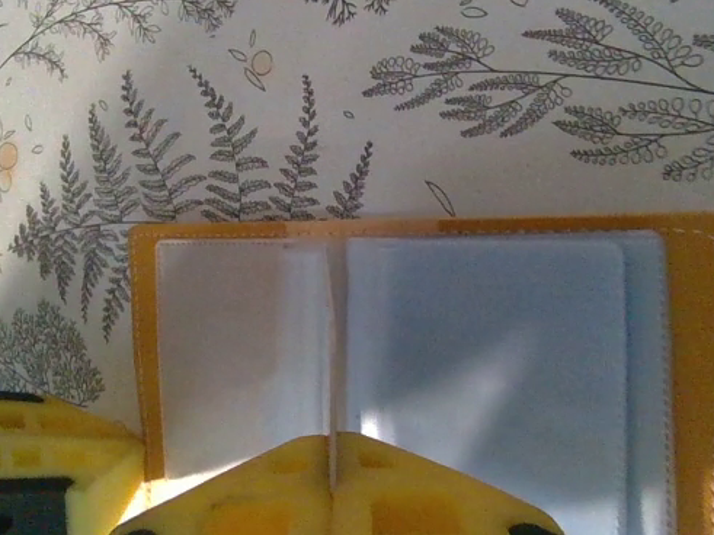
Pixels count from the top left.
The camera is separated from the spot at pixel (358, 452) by 0.08 meters.
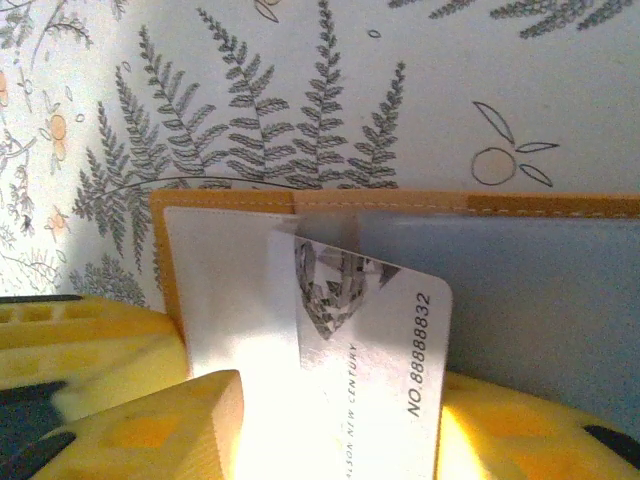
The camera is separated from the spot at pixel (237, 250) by 0.11 meters.
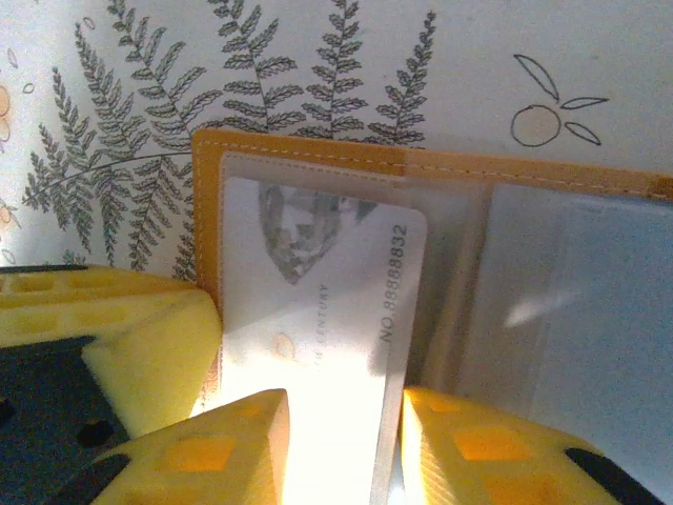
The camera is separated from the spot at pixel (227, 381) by 0.12 meters.
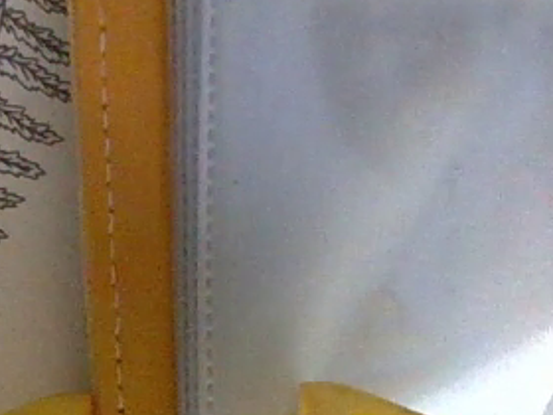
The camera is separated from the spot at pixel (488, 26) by 0.10 meters.
